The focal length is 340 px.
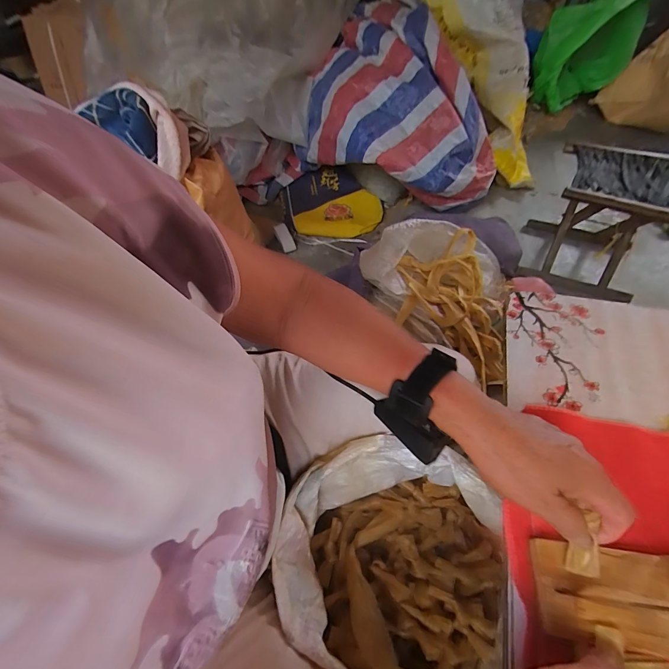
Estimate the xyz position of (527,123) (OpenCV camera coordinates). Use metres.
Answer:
(0.847, -0.925, 1.509)

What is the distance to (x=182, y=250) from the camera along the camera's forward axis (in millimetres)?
216

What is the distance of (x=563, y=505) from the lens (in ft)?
0.776

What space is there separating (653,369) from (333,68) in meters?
1.159

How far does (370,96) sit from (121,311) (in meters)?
1.105

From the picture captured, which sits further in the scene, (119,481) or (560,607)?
(560,607)

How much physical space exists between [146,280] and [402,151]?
41.64 inches

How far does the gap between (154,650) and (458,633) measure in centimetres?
35.9

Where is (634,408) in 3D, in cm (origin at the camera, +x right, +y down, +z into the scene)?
(29.9, 7.3, 34.3)

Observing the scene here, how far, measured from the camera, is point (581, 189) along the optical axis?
2.805ft

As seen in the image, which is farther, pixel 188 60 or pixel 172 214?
pixel 188 60

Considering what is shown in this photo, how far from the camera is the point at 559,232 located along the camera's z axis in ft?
3.400

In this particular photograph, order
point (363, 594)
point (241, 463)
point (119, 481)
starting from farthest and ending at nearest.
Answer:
1. point (363, 594)
2. point (241, 463)
3. point (119, 481)

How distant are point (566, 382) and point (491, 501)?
0.149 m

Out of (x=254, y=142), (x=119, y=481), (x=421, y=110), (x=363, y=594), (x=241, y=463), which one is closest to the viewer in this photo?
(x=119, y=481)

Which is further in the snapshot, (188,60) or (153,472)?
(188,60)

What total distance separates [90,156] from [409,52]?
3.876 ft

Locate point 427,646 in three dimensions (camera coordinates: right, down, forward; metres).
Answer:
(0.104, 0.347, 0.384)

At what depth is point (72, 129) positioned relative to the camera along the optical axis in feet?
0.552

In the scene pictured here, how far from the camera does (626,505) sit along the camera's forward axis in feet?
0.769

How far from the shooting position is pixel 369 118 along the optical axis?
3.311 ft

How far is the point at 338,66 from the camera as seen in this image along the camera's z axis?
106.2cm

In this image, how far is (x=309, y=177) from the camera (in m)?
1.260
